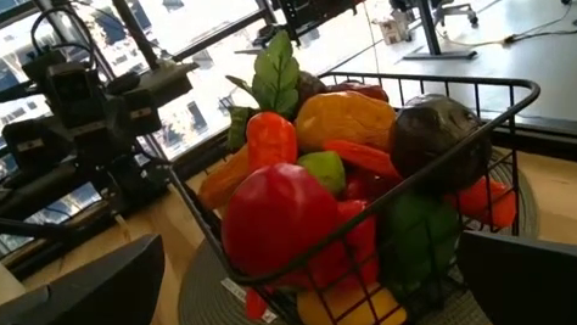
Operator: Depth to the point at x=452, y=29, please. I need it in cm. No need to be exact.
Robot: About 380cm
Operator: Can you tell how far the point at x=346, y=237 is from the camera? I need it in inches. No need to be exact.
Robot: About 9in
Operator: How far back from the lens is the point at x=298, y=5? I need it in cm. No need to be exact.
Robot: About 240cm
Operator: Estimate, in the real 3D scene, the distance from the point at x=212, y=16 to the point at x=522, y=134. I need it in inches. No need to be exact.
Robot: About 146in
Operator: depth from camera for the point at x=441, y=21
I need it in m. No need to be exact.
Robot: About 3.89m
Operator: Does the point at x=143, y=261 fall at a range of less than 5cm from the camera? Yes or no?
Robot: No
